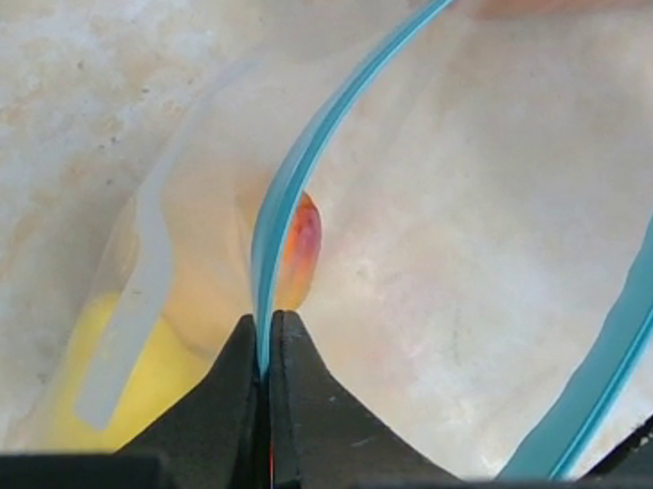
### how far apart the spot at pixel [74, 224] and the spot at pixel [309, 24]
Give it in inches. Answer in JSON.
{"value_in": 6.0}

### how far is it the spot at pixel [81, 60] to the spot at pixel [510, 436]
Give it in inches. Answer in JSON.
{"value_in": 10.9}

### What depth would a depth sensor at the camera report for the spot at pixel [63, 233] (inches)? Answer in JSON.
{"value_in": 13.5}

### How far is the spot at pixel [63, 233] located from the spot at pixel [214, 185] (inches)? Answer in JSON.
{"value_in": 2.8}

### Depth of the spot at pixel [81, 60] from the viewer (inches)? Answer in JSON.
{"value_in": 13.9}

